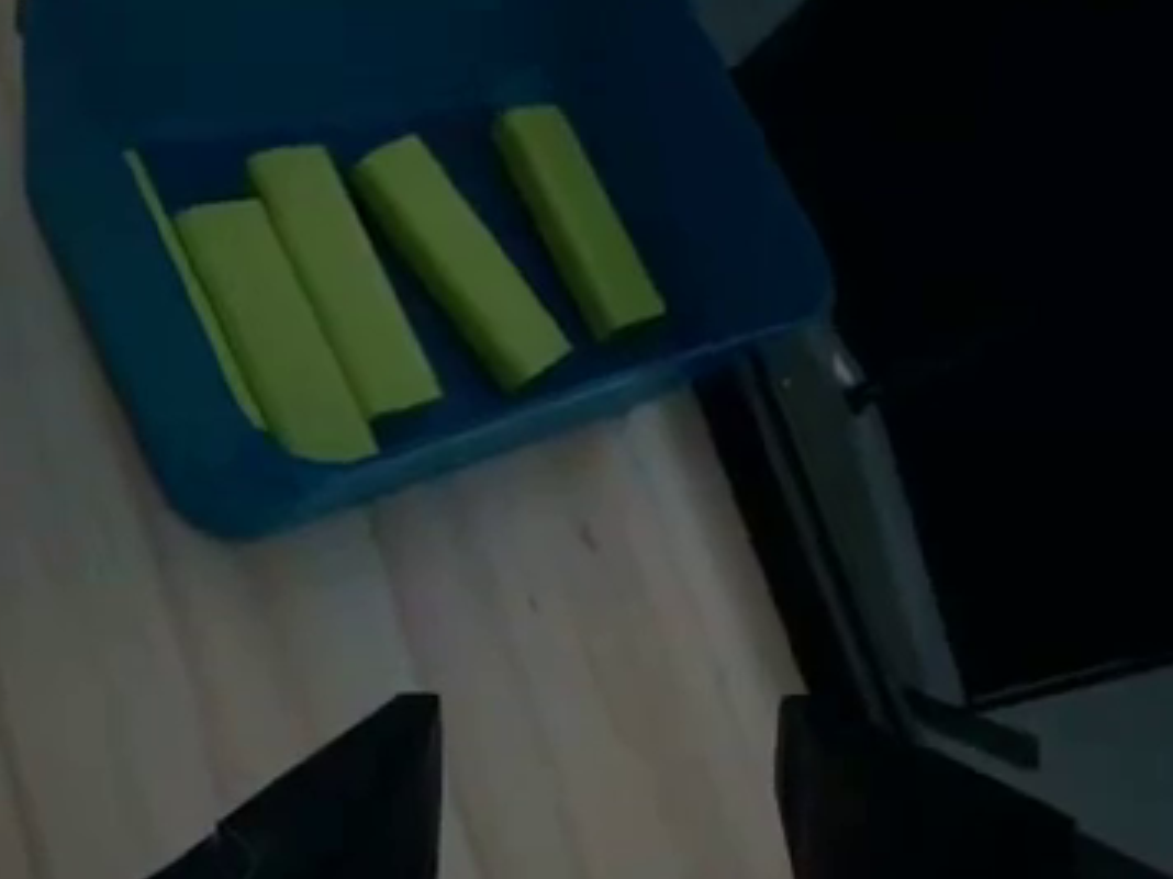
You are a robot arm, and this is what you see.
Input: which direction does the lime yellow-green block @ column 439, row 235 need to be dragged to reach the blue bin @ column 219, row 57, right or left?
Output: left
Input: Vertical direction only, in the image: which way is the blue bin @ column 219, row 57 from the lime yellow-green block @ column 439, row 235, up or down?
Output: up
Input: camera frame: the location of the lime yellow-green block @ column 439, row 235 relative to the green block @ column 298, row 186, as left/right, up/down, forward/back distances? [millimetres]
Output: 35 to the right, then 7 down, then 20 forward
